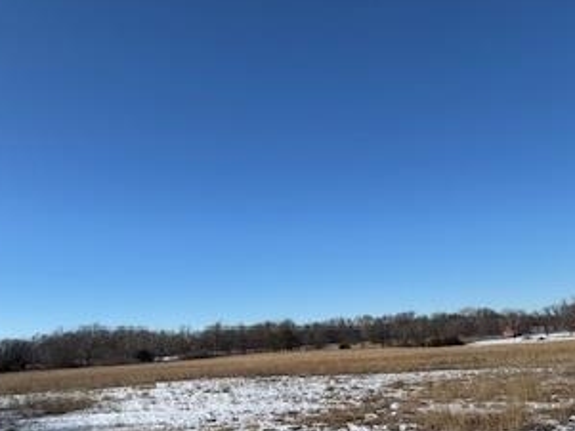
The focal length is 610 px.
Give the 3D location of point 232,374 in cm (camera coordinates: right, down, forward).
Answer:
(-427, 1199, 4448)

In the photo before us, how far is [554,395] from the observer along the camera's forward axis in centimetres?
2240

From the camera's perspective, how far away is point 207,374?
4621 centimetres

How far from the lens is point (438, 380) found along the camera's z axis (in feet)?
99.8

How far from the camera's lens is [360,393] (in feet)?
84.7

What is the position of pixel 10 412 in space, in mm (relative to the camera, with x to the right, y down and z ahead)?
(-11726, 8434, 23752)

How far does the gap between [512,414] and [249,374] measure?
91.0ft

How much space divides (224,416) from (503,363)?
90.7 ft

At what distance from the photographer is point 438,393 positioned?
80.0ft

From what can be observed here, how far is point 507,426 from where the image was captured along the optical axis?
16.0 m

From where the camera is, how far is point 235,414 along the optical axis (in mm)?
20303

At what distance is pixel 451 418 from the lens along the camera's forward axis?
1741cm

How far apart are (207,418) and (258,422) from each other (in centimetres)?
218

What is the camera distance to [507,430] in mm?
15544

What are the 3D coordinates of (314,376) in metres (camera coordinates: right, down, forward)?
(1.44, 10.08, 37.75)

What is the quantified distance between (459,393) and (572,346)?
47.0 m
